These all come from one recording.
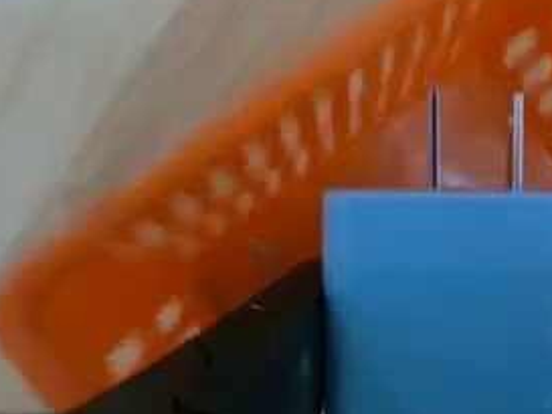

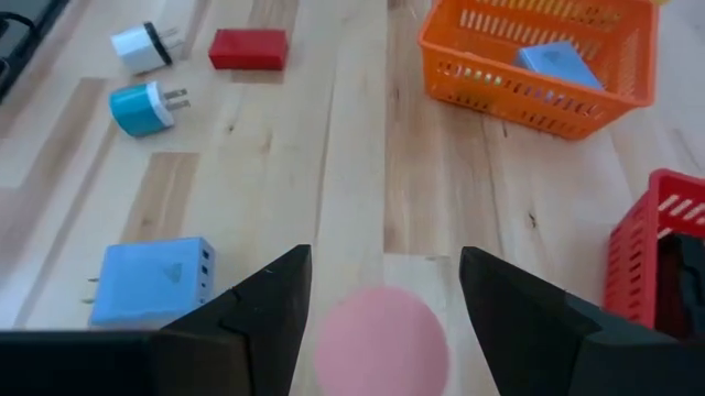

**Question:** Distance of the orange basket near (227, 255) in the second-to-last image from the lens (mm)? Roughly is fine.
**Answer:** 147 mm

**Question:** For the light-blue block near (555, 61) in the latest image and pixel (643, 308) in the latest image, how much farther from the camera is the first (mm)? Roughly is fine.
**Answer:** 106 mm

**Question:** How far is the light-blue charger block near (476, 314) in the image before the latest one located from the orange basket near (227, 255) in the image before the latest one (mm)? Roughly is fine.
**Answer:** 72 mm

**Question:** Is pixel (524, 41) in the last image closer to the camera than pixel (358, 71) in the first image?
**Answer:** Nope

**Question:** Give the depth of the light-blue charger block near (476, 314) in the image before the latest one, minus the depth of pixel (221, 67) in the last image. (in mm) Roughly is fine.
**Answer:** -226 mm

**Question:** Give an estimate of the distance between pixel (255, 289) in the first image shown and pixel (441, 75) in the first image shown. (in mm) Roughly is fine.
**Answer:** 63 mm

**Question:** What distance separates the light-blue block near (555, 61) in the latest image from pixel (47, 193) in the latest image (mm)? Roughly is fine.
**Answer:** 391 mm

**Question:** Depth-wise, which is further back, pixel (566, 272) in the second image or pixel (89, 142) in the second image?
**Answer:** Pixel (89, 142) in the second image

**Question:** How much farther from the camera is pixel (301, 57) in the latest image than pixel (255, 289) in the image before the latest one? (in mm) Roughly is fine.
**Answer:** 170 mm

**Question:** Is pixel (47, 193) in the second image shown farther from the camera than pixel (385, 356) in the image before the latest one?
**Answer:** Yep

